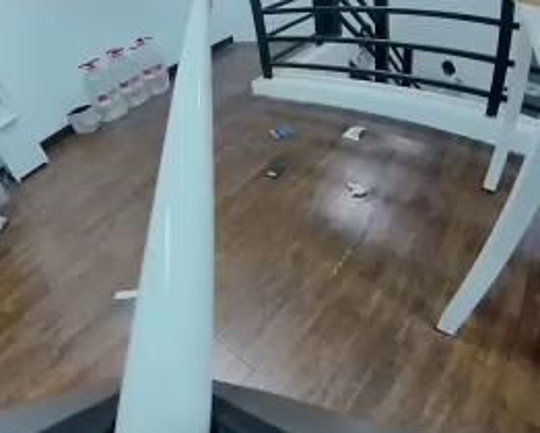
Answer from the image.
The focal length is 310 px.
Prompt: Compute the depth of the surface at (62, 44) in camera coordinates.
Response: 1.95 m

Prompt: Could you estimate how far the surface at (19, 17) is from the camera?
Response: 1.59 m

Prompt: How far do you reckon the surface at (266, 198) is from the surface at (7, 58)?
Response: 2.20 m

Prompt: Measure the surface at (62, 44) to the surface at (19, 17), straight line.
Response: 0.42 m

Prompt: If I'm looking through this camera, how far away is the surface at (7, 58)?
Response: 1.62 m

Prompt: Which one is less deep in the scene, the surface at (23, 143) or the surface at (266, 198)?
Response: The surface at (266, 198)

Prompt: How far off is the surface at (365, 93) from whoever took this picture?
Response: 1.87 m

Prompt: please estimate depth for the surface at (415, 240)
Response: 1.16 m

